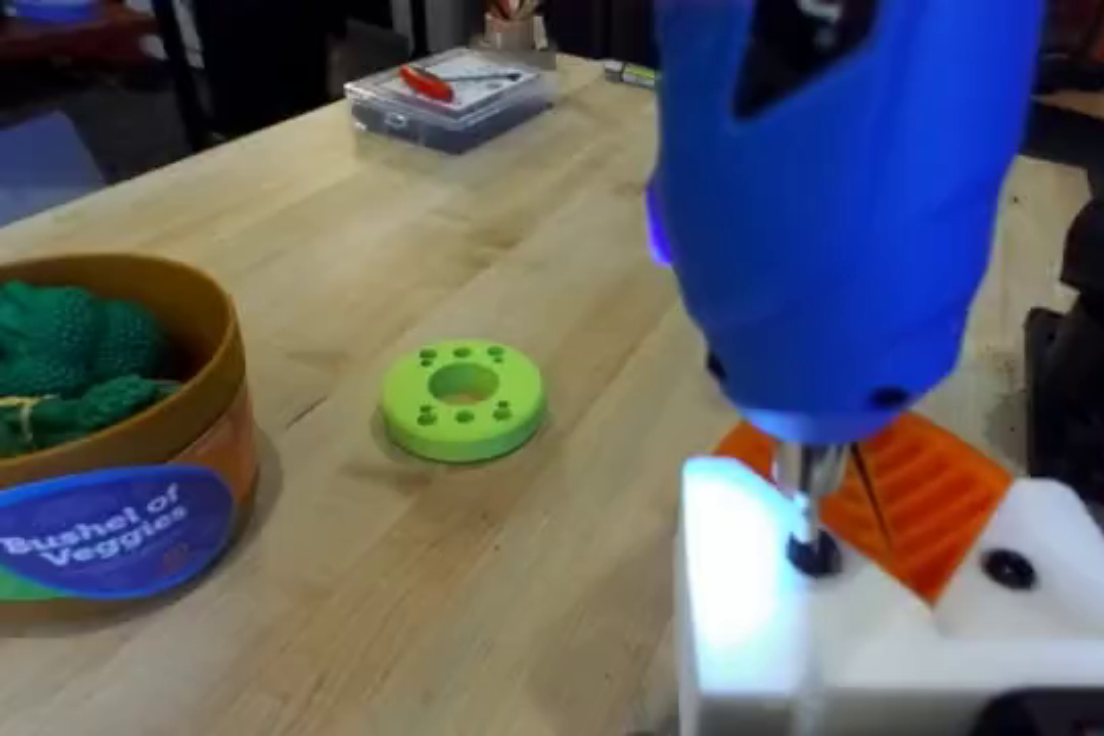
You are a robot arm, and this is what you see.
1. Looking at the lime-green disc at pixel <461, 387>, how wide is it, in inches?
3.4 inches wide.
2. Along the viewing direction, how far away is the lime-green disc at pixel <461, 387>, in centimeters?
Roughly 42.6 centimeters.
